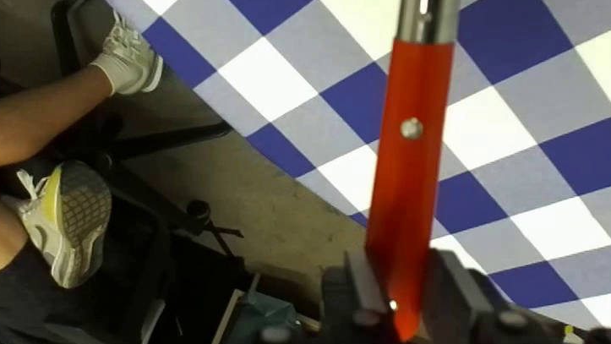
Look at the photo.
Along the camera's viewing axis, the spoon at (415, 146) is 6 inches out.
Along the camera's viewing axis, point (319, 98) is 14 inches out.
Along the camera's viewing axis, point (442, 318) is 6 inches out.
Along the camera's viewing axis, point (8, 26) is 63 inches out.
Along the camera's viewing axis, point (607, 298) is 16 inches out.
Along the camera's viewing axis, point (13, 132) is 42 inches out.
